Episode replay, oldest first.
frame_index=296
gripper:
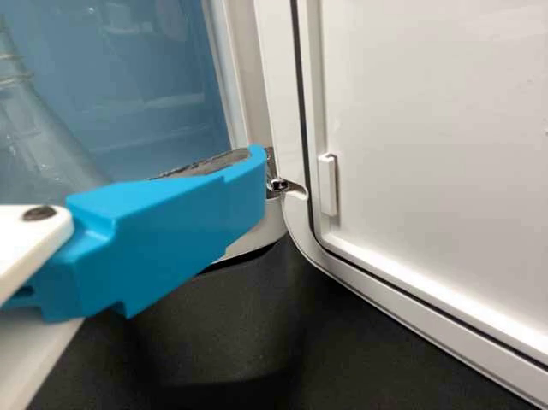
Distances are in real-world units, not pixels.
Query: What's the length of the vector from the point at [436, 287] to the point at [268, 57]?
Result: about 13.6 cm
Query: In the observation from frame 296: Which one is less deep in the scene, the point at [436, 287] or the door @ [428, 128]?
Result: the door @ [428, 128]
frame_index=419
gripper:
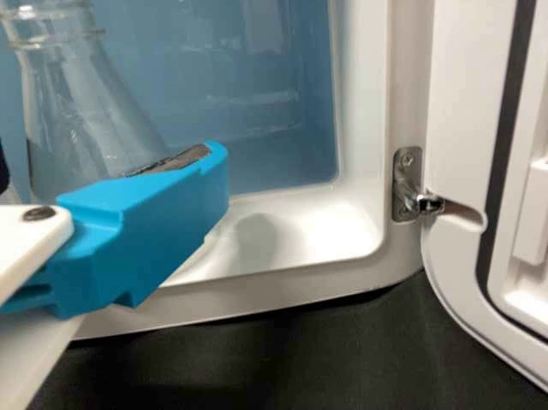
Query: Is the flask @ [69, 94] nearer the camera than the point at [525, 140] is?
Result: no
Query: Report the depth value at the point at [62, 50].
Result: about 14.9 cm
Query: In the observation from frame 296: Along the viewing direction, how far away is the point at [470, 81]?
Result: about 12.3 cm
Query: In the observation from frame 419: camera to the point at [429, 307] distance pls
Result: about 17.1 cm
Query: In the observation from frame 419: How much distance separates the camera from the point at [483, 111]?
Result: about 11.9 cm
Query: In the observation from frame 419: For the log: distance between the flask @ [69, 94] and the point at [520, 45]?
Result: about 15.9 cm
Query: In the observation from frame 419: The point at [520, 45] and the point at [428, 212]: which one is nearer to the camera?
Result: the point at [520, 45]
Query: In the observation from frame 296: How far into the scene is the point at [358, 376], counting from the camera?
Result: about 17.5 cm
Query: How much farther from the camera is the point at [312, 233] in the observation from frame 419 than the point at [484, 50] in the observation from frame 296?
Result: 8.3 cm
